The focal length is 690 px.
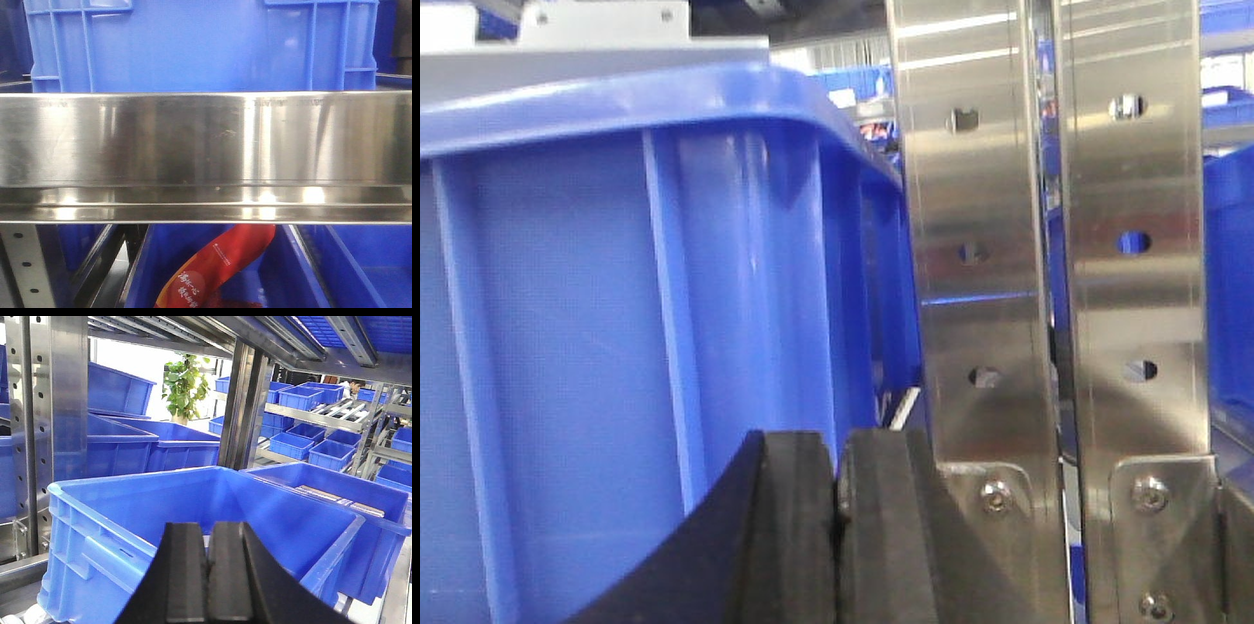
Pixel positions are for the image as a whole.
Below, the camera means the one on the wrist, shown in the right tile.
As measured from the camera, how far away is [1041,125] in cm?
24.9

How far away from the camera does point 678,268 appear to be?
0.19 metres

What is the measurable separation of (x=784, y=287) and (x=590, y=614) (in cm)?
14.3

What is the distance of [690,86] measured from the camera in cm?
17.5

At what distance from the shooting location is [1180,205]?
9.71 inches

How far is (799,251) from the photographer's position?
208mm

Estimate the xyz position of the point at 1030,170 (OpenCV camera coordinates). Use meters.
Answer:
(0.069, -0.051, 0.249)

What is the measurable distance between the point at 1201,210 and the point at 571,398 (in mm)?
208

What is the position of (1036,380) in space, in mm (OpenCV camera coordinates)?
(68, 23, 240)

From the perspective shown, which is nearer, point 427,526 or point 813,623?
point 813,623

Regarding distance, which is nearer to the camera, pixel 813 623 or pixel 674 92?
pixel 813 623

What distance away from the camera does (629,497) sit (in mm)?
214

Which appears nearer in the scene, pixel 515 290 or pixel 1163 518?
pixel 515 290

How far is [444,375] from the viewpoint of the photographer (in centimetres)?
21.5

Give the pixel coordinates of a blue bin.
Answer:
[600,367]

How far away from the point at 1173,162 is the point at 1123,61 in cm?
3.9

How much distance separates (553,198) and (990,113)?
14.8cm

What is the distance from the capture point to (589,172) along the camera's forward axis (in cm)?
19.5
